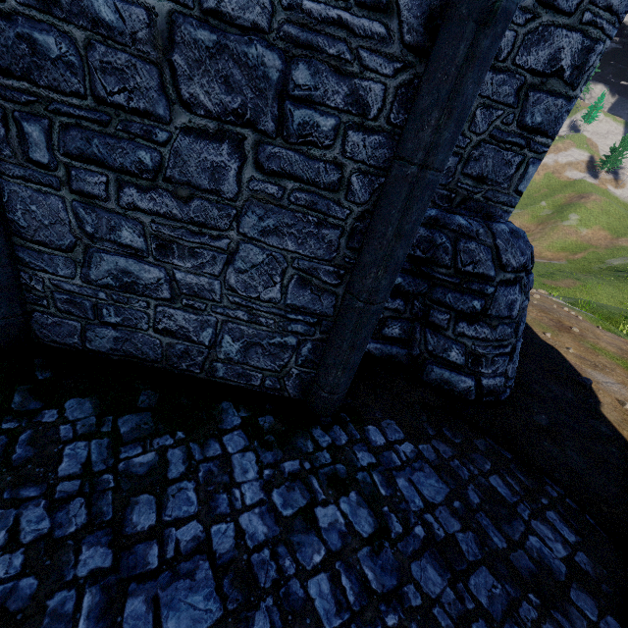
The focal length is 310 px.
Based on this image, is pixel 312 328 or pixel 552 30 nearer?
pixel 312 328

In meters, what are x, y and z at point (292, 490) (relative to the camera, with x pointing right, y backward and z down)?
(-0.22, -3.33, 1.87)

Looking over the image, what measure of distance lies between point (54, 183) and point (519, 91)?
5.94 m

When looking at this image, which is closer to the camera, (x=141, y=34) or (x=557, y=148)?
(x=141, y=34)

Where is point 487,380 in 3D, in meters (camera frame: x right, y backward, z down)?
(2.96, -5.37, 1.13)

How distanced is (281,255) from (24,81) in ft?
8.33

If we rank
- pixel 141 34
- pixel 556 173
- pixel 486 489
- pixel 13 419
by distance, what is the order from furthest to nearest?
pixel 556 173, pixel 486 489, pixel 13 419, pixel 141 34

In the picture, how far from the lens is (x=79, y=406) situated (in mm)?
3418

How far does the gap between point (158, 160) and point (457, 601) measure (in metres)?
4.87

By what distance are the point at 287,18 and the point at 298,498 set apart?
13.9 ft

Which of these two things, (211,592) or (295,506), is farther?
(295,506)

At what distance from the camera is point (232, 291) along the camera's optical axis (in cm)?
353

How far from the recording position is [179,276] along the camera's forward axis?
345cm

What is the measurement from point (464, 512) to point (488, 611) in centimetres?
89

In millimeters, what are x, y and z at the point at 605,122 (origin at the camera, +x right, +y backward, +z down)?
(65136, -70062, -42804)

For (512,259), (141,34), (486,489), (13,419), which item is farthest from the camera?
(512,259)

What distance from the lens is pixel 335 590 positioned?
8.83 ft

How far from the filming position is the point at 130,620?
2.23 metres

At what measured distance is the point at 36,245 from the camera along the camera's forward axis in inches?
131

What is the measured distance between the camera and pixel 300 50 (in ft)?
8.06

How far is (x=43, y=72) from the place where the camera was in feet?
8.43

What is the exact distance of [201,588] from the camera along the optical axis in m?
2.47

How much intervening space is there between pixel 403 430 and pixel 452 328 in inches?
75.3
